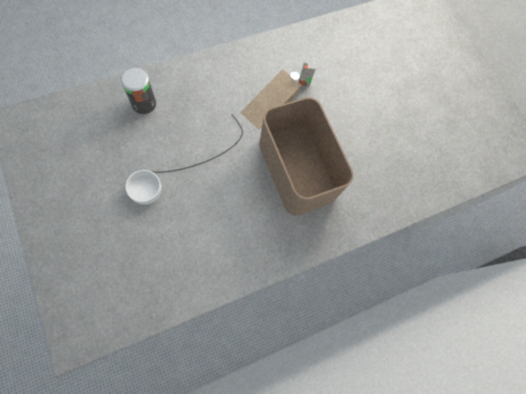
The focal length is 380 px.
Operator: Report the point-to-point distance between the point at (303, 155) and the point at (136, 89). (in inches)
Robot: 18 inches
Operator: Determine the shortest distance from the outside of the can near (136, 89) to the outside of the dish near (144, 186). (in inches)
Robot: 7 inches
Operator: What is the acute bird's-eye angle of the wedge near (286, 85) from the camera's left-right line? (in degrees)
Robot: 46°
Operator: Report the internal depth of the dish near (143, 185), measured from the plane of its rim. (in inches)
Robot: 1 inch
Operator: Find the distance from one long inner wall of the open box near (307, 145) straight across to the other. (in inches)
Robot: 6 inches
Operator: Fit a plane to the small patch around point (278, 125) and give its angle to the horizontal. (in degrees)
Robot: 90°
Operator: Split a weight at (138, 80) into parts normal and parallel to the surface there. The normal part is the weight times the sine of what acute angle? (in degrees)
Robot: 90°
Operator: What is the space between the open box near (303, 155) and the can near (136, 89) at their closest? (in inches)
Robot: 12 inches
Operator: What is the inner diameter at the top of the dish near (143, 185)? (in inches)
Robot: 3 inches
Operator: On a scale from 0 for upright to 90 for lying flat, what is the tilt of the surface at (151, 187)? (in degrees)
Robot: 90°
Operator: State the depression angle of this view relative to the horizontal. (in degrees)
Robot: 72°
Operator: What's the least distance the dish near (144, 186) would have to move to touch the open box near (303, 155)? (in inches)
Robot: 11 inches
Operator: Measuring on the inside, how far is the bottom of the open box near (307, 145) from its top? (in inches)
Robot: 5 inches
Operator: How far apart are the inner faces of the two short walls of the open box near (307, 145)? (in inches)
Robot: 9 inches
